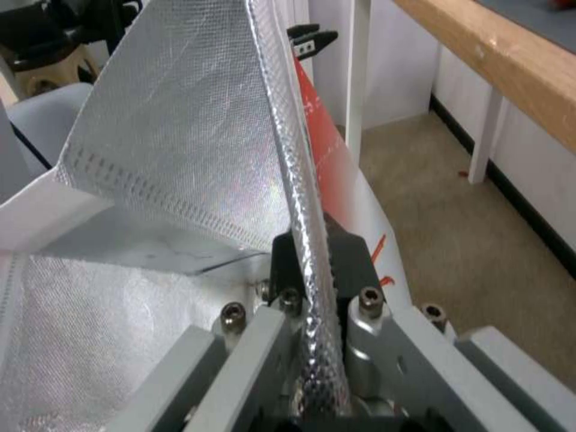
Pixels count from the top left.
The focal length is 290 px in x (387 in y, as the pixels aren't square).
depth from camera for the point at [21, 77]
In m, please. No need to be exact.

about 1.33m

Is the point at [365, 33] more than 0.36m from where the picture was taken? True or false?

true

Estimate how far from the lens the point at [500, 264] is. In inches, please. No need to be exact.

about 37in

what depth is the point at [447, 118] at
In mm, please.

about 1391mm

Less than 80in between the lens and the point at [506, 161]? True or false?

true

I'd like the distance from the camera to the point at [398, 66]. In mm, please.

about 1362mm

